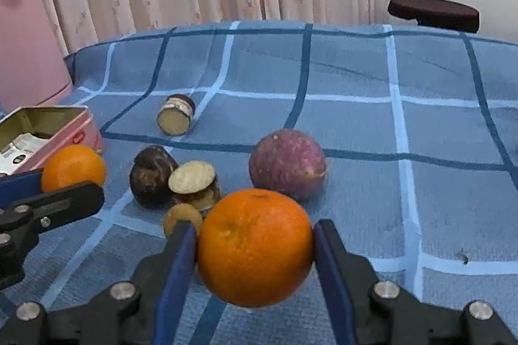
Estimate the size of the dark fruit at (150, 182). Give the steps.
Real size ≈ 4.6 cm
Opposite edges: (145, 207), (159, 146)
Size in the image = √((159 − 145)² + (207 − 146)²) = 63 px
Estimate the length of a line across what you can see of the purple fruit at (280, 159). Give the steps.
Real size ≈ 4.9 cm
Opposite edges: (252, 150), (325, 175)
Size in the image = √((325 − 252)² + (175 − 150)²) = 77 px
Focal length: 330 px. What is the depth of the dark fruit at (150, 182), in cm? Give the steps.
Depth = focal length × real size ÷ size in the image = 330 × 4.6 ÷ 63 = 24.1 cm
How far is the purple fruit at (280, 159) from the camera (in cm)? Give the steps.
Depth = focal length × real size ÷ size in the image = 330 × 4.9 ÷ 77 = 21.0 cm
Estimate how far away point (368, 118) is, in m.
0.300
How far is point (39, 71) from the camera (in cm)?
41.9
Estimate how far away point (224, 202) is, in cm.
12.0
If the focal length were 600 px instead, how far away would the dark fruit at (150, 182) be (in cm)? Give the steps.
Depth = focal length × real size ÷ size in the image = 600 × 4.6 ÷ 63 = 43.8 cm
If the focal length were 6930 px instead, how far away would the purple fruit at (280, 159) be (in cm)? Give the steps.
Depth = focal length × real size ÷ size in the image = 6930 × 4.9 ÷ 77 = 441.0 cm
